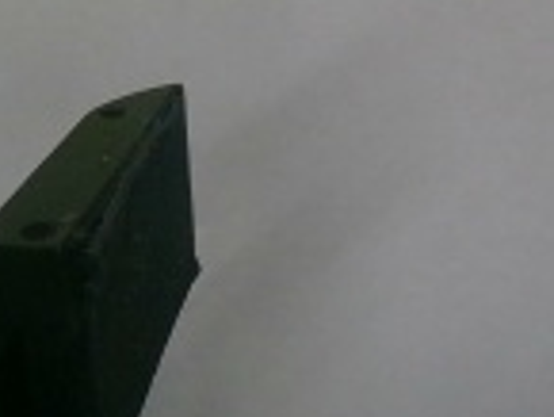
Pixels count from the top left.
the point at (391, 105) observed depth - 0.169 m
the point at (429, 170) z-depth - 0.166 m
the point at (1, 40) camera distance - 0.155 m
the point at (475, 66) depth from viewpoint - 0.176 m
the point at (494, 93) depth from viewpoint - 0.175 m
